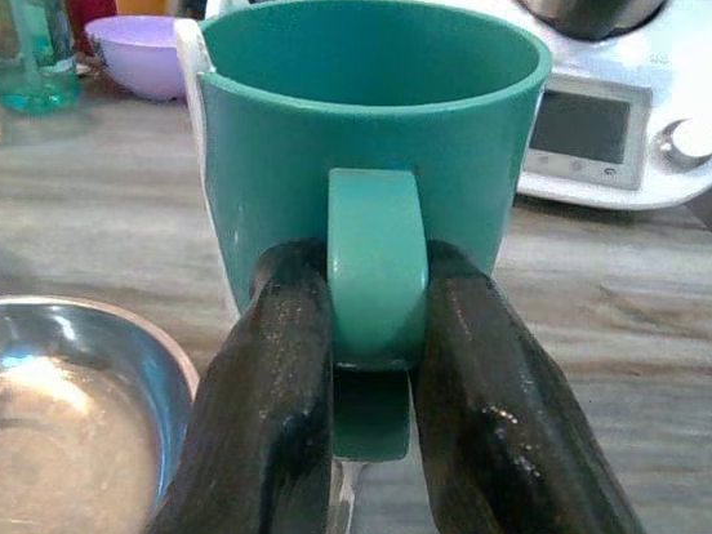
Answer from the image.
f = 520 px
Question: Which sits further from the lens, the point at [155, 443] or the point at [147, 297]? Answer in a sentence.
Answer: It's the point at [147, 297].

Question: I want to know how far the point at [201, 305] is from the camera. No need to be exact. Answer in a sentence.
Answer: The depth is 11 in.

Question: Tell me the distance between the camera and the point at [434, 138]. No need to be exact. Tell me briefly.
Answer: Maybe 3 in.

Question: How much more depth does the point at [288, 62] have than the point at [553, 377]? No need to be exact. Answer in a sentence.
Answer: The point at [288, 62] sits 3 in further back.

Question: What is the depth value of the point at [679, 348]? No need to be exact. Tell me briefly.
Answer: Roughly 12 in from the viewpoint.

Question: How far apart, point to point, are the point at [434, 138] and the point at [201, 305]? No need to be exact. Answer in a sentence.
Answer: I get 8 in.

